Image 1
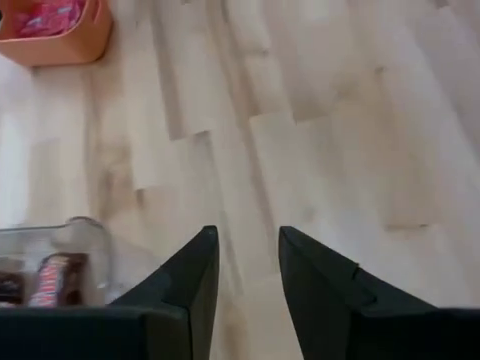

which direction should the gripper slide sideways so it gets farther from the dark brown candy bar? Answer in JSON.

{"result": "right"}

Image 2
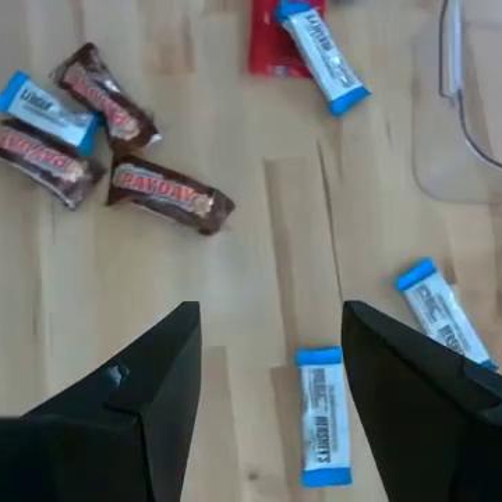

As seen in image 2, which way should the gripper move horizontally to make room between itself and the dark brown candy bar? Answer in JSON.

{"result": "right"}

